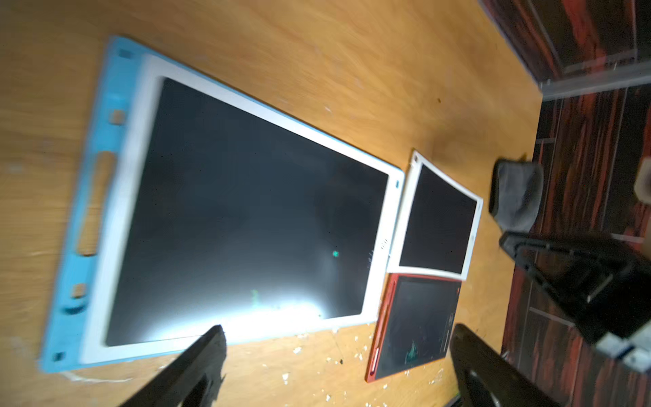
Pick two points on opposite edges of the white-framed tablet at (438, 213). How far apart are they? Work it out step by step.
Actual span ≈ 15.6 cm
Opposite edges: (426, 274), (447, 176)
Span in the image = √((447 − 426)² + (274 − 176)²) = 100 px
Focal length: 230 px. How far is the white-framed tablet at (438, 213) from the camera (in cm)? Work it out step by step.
Depth = focal length × actual span / span in the image = 230 × 15.6 / 100 = 35.9 cm
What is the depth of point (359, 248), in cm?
27.6
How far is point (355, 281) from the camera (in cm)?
27.9
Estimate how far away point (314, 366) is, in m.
0.257
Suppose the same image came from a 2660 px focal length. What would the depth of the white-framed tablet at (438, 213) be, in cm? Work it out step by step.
Depth = focal length × actual span / span in the image = 2660 × 15.6 / 100 = 415.0 cm
